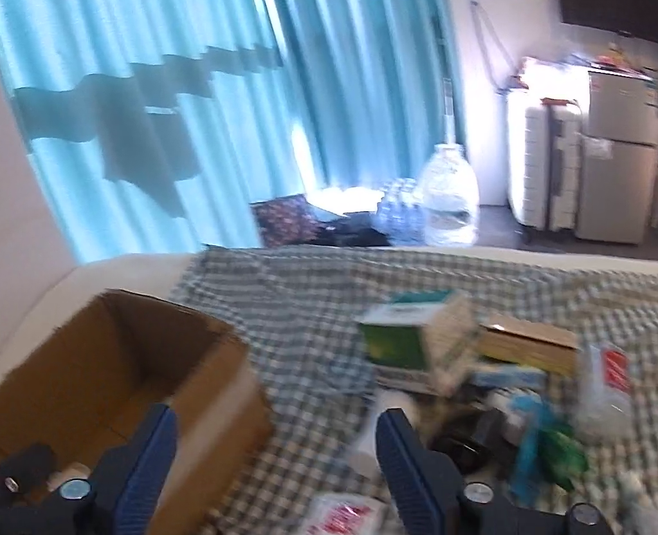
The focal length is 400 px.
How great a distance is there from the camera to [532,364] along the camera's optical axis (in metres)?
0.353

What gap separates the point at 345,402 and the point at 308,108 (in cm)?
201.4

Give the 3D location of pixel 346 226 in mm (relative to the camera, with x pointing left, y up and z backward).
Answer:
(-88, 205, -1973)

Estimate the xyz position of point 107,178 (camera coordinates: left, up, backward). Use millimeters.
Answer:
(596, 259, -947)

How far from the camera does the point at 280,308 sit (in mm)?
551

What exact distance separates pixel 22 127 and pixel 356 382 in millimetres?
977

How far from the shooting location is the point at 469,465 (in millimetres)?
295

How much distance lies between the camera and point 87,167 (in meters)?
0.885

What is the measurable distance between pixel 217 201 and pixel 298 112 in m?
0.962

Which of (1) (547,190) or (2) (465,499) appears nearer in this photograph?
(2) (465,499)

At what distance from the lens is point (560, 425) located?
12.35 inches

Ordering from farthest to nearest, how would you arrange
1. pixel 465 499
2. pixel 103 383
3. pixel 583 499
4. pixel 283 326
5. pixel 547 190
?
pixel 547 190 > pixel 283 326 > pixel 103 383 > pixel 583 499 > pixel 465 499

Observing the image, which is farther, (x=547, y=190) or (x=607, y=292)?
(x=547, y=190)

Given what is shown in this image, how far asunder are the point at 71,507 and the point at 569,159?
1860mm

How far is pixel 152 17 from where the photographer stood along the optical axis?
1046 millimetres

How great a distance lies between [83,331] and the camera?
0.402m

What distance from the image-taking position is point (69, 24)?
75.6 cm

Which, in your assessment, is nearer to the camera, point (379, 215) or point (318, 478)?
point (318, 478)

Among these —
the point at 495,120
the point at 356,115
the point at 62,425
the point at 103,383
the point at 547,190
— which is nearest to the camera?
the point at 62,425

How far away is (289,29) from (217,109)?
35.47 inches

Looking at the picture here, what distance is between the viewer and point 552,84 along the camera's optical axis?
1410 mm

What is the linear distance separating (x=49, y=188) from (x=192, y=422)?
0.880 metres

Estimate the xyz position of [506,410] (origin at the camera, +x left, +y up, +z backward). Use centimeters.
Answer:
(-16.8, -12.6, -32.5)
